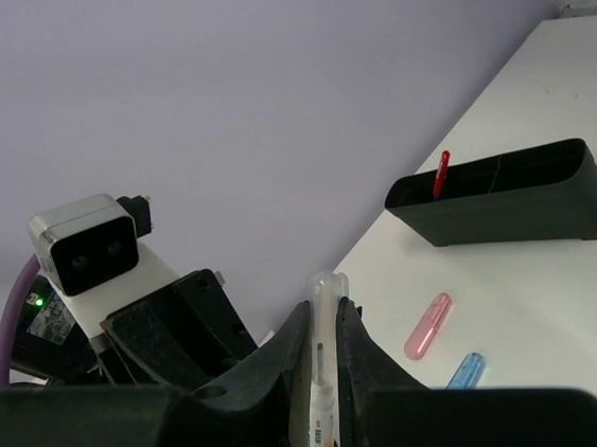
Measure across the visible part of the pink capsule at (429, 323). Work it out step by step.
Physical span ≈ 8.7 cm
Edges: (409, 357), (448, 295)
Span in the image = sqrt((448 - 409)^2 + (357 - 295)^2) = 73 px
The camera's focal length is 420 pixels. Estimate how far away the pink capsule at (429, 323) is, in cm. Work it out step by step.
Depth = focal length * physical span / span in the image = 420 * 8.7 / 73 = 50.1 cm
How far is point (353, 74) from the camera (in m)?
0.623
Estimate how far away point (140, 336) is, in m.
0.203
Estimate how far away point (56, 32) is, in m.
0.481
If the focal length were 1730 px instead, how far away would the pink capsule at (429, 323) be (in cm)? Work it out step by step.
Depth = focal length * physical span / span in the image = 1730 * 8.7 / 73 = 206.2 cm
